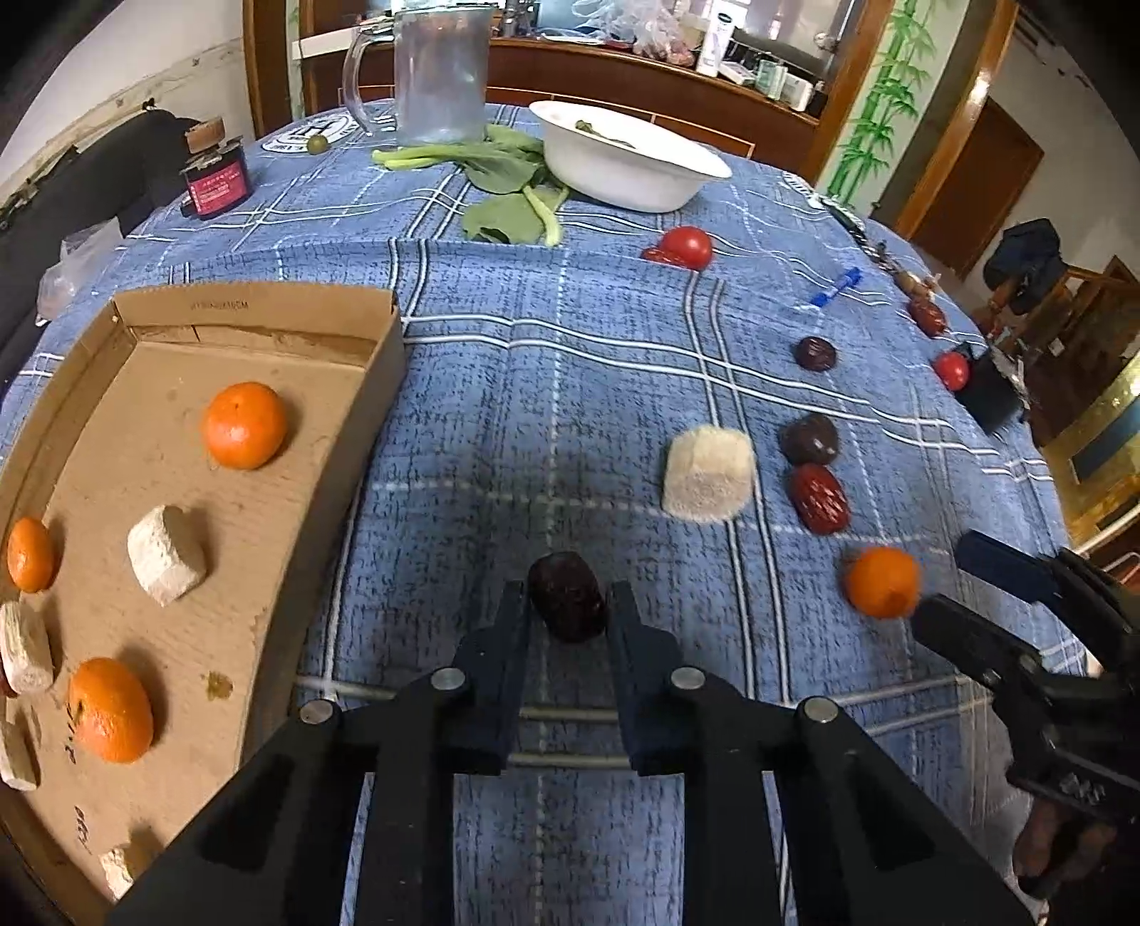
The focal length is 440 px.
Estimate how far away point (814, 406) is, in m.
0.20
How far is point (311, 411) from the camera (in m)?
0.15
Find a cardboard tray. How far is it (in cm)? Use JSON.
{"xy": [215, 329], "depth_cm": 15.2}
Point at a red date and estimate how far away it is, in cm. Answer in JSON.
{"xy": [817, 493], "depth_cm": 15.2}
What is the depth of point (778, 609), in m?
0.14
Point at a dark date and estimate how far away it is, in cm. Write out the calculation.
Pixel: (563, 590)
Opposite edges: (547, 556), (588, 639)
Span in the image = √((588 − 547)² + (639 − 556)²) = 93 px
Real span ≈ 2.7 cm
Distance from the camera = focal length × real span / span in the image = 440 × 2.7 / 93 = 12.8 cm
